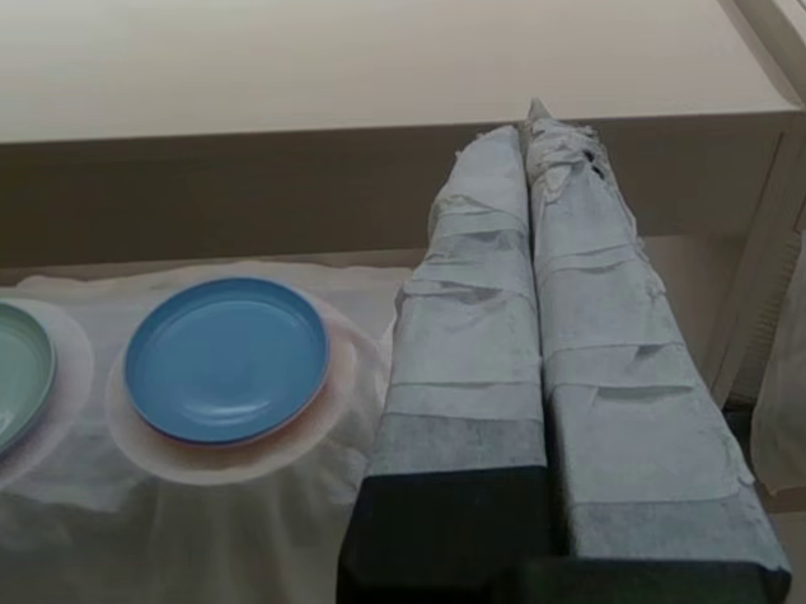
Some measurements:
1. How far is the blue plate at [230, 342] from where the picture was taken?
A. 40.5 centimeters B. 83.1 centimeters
B
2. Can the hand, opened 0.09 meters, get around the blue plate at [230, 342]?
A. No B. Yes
A
